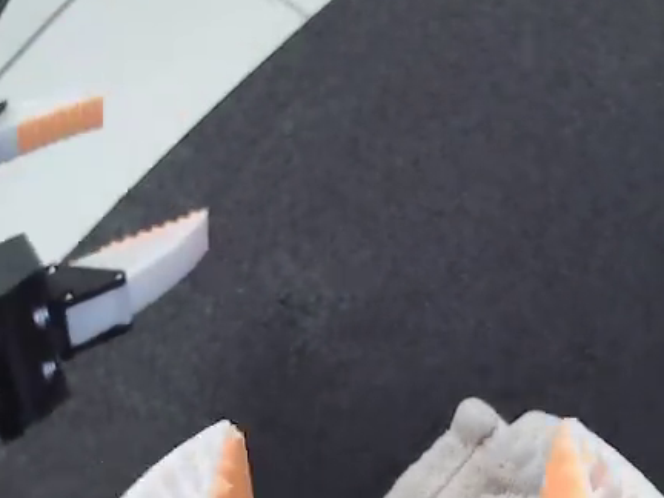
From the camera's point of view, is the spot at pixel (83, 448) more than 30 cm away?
yes
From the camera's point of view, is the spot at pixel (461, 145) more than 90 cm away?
no
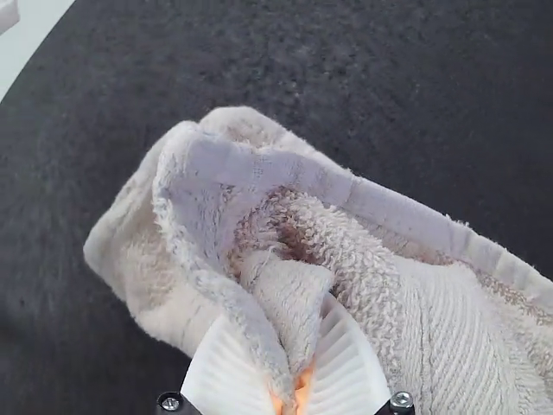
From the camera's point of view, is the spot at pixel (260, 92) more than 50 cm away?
no
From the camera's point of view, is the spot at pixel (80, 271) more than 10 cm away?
yes
